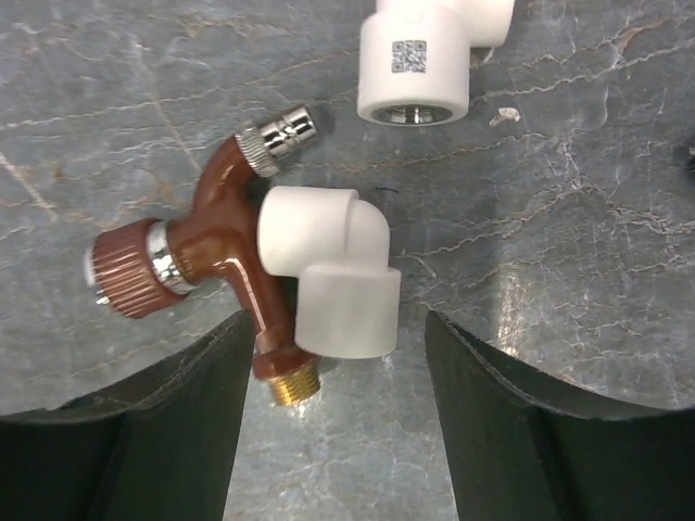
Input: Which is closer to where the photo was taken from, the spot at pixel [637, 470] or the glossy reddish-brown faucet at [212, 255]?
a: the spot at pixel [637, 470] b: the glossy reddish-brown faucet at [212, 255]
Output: a
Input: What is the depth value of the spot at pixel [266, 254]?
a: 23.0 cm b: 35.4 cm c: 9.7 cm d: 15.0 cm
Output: d
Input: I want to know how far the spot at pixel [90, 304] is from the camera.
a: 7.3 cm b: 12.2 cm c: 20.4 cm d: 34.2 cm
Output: c
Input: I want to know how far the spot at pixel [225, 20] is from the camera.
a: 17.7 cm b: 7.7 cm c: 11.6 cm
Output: a
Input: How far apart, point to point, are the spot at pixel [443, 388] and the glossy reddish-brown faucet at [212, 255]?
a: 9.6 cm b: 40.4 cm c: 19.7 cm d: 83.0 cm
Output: a
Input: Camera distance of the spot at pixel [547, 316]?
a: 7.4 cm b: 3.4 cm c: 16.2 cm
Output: c
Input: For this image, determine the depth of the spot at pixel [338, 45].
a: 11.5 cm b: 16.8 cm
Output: b
